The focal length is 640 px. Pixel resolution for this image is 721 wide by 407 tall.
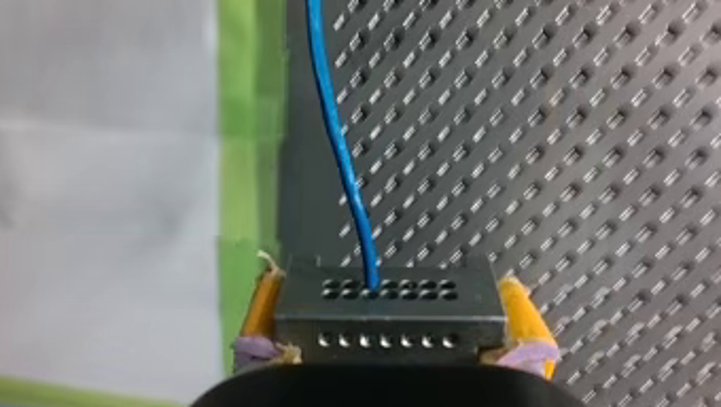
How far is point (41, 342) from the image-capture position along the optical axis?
0.471 metres

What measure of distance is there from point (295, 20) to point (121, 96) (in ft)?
0.410

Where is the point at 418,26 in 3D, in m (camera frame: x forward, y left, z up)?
(0.343, -0.032, 0.096)

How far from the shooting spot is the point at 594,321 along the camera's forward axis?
357 mm

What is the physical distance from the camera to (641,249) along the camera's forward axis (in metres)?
0.339

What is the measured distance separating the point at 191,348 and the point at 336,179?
0.158 meters

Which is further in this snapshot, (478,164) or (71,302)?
(71,302)

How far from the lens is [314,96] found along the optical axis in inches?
14.56

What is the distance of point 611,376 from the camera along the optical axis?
0.364 m

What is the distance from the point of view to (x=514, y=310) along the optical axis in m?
0.115

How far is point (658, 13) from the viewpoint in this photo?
0.308m

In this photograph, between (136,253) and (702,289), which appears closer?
(702,289)

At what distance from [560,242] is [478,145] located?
7.1 cm

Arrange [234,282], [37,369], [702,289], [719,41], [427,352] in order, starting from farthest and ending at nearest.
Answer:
[37,369]
[234,282]
[702,289]
[719,41]
[427,352]

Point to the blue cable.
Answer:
(336, 132)

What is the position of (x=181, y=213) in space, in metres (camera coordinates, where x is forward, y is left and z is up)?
(0.410, 0.114, -0.006)

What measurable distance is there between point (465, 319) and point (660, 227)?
0.267 meters

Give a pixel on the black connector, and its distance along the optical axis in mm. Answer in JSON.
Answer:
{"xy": [391, 306], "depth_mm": 110}

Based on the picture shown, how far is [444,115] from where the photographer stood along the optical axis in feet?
1.155
